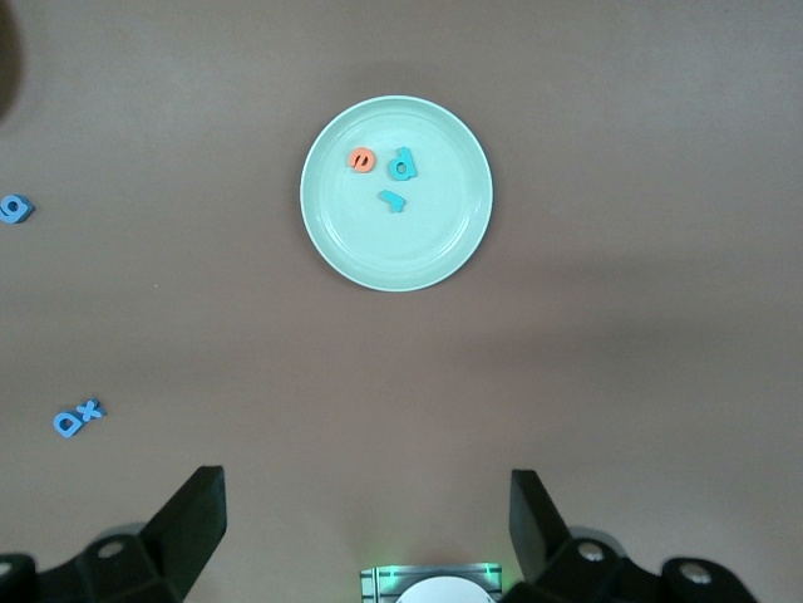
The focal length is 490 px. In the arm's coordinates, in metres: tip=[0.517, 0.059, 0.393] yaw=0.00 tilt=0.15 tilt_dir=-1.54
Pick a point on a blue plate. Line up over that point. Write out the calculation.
Blue plate: at (385, 248)
Spot straight below the gripper: (389, 266)
Offset right in the picture ≈ -0.004 m
Offset up in the picture ≈ 0.020 m
Picture right, in the arm's axes = (cos(yaw), sin(yaw)) = (cos(0.00), sin(0.00)) = (1.000, 0.000)
Picture up, in the arm's axes = (-sin(yaw), cos(yaw)) = (0.000, 1.000)
Move = offset right · picture right + offset up · picture up = -0.004 · (1.000, 0.000) + 0.020 · (0.000, 1.000) = (-0.004, 0.020) m
Target = tip + move = (0.517, 0.059) + (-0.004, 0.020) = (0.513, 0.079) m
Length of the move = √((-0.004)² + 0.020²) = 0.02040 m
Lined up already (within 0.02 m)? 0.02040 ≥ 0.02, so no
